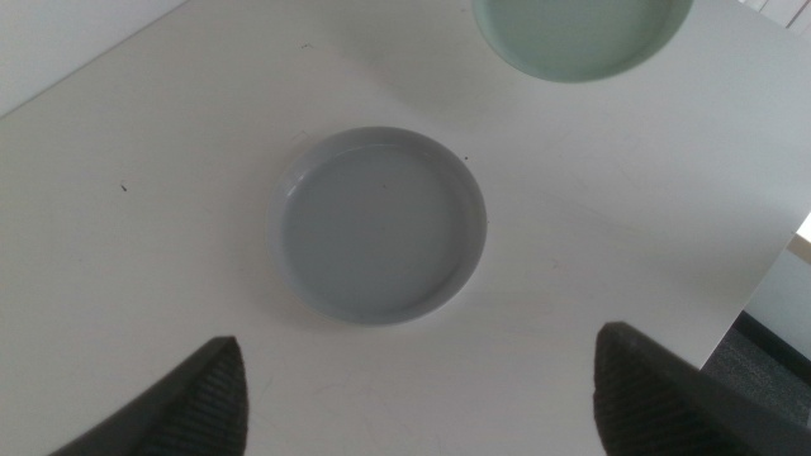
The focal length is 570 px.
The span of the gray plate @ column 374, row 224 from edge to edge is 7.6 inches.
